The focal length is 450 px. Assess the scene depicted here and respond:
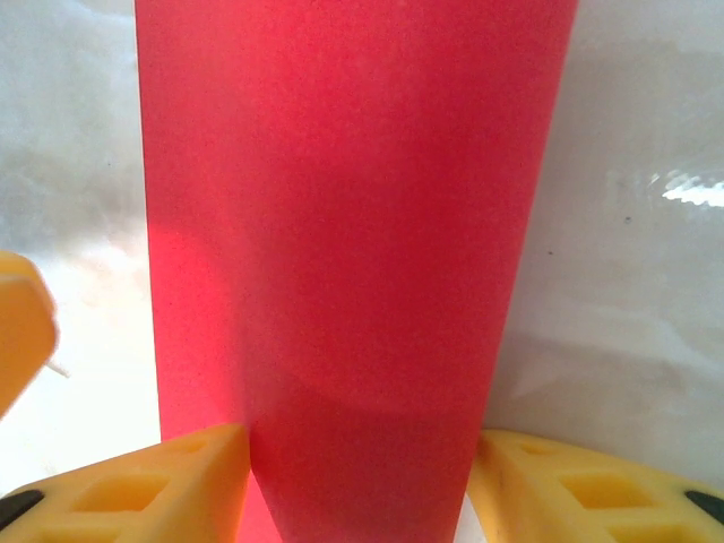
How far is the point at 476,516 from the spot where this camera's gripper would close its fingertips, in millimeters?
29

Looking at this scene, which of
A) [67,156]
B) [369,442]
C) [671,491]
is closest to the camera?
[671,491]

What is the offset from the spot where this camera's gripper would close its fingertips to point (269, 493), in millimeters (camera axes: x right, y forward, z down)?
(-21, 6, 13)

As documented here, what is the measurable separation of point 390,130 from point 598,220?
0.036m

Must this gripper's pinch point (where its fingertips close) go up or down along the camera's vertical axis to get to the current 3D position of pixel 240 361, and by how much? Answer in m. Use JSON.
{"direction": "up", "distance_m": 0.018}

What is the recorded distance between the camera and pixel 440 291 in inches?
2.81

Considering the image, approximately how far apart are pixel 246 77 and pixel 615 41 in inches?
2.16

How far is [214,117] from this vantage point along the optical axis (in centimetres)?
7.7

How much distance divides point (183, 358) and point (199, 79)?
63 millimetres

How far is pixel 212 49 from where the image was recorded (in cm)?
7.3

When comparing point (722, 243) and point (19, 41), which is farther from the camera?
point (19, 41)

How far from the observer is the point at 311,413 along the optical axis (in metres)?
0.085

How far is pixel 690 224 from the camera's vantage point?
6.5 cm

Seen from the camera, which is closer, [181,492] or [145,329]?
[181,492]

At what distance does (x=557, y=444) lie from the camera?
0.257ft

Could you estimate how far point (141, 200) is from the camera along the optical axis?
0.103 m

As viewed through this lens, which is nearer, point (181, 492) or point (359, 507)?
point (181, 492)

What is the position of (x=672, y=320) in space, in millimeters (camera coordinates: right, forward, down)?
(49, 70, 7)

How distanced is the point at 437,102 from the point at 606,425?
0.063 metres

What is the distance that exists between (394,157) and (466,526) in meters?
0.081

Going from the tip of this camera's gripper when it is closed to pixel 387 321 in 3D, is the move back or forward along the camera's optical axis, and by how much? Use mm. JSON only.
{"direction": "back", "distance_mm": 19}

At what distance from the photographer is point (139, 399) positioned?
0.125m

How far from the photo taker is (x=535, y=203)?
72 millimetres

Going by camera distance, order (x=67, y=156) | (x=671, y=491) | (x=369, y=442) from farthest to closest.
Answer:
(x=67, y=156)
(x=369, y=442)
(x=671, y=491)

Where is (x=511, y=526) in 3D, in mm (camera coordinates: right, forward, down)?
(25, 74, 42)

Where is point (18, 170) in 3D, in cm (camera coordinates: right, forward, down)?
(-9.0, 11.5, -2.8)

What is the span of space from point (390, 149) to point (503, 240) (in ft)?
0.075
